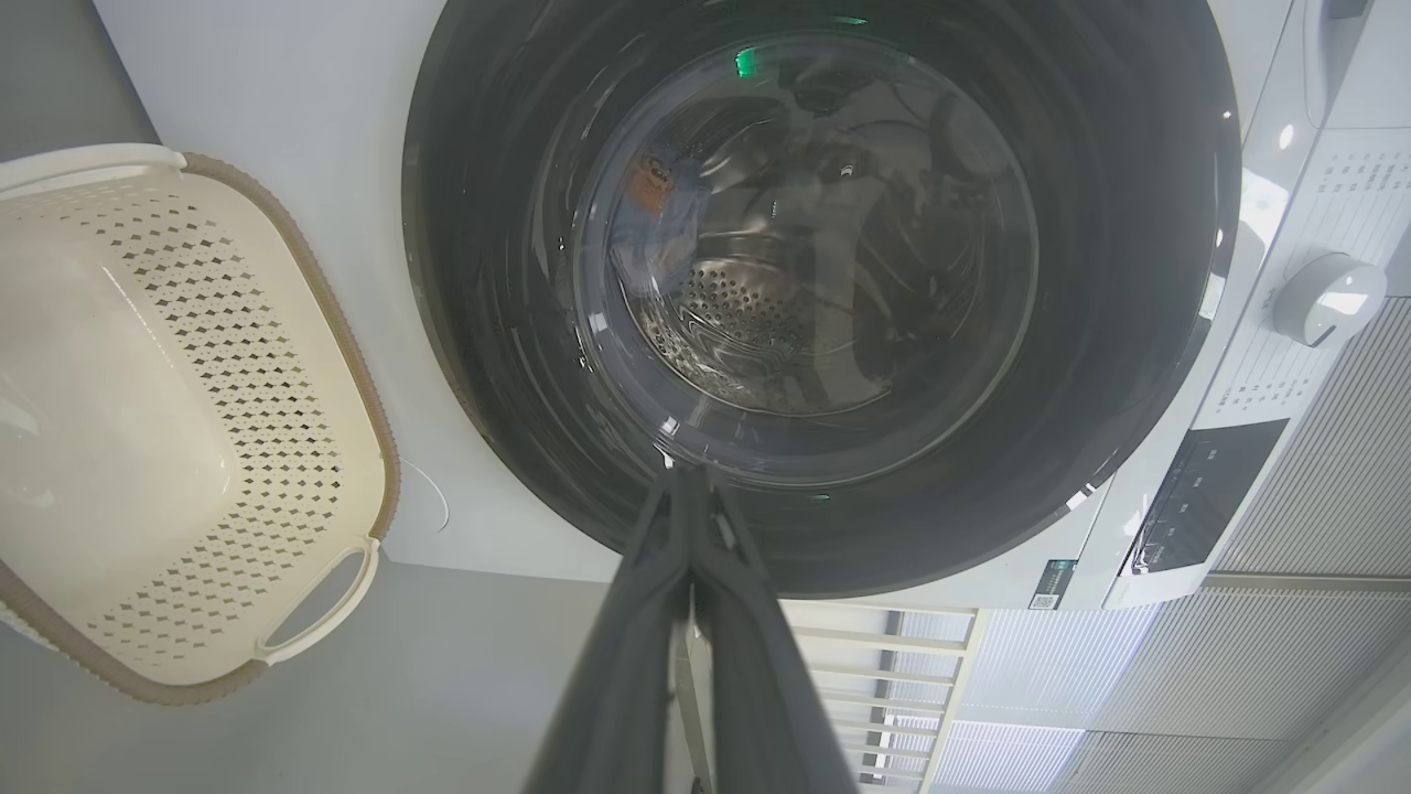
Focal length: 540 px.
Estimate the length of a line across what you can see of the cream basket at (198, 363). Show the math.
Actual size: about 30.1 cm
Edge pixels: (198, 157), (198, 701)
Apparent size = 701 - 157 = 544 px
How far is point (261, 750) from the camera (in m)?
0.44
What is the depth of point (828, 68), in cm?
29.3
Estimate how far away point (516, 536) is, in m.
0.51
